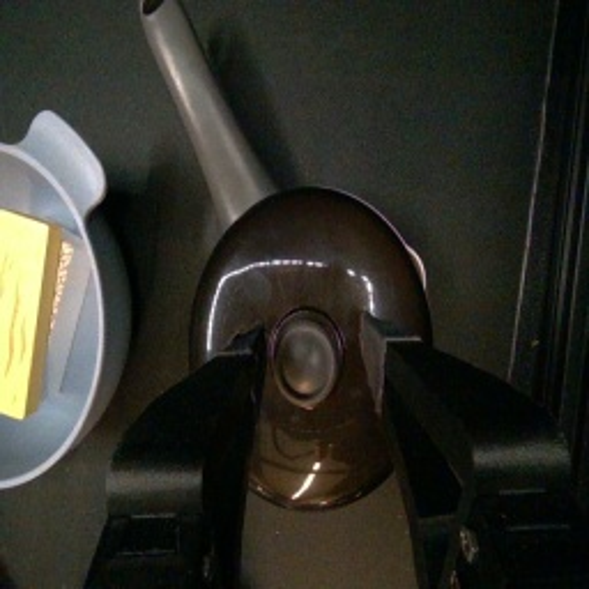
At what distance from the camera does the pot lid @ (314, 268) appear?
0.145 metres
